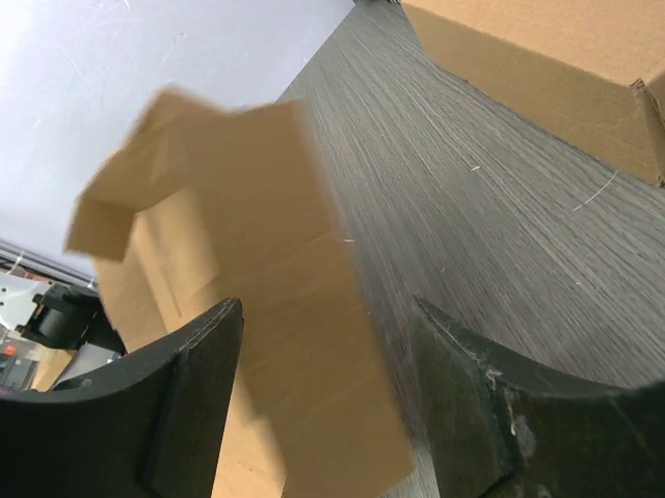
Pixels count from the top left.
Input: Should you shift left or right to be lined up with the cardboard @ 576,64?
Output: right
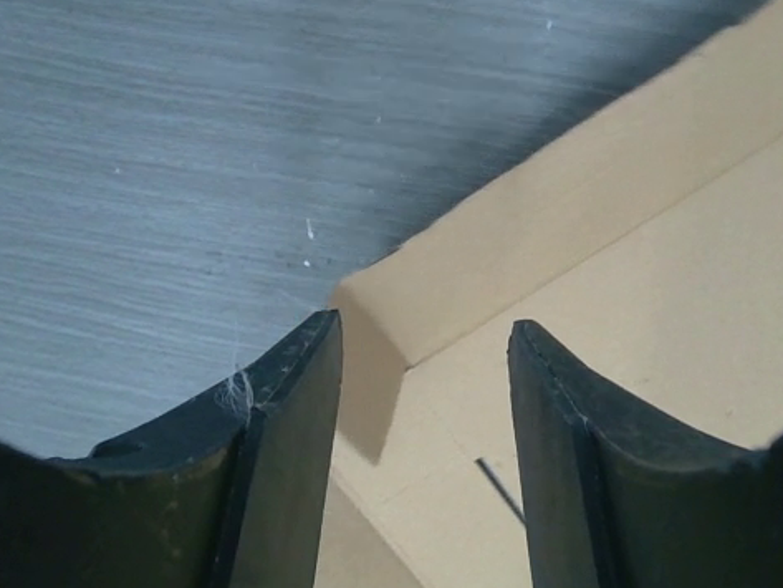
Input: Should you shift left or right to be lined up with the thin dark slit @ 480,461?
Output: right
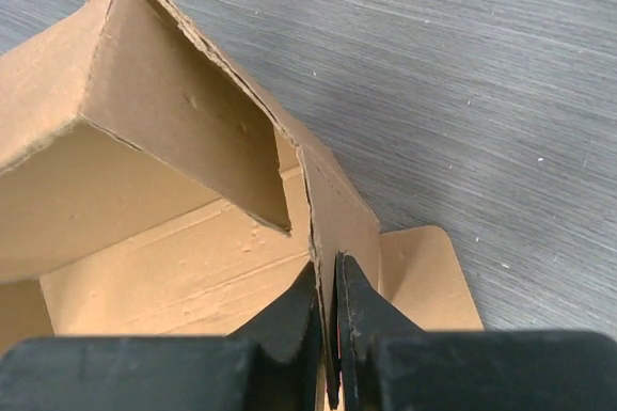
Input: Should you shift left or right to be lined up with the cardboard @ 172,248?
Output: left
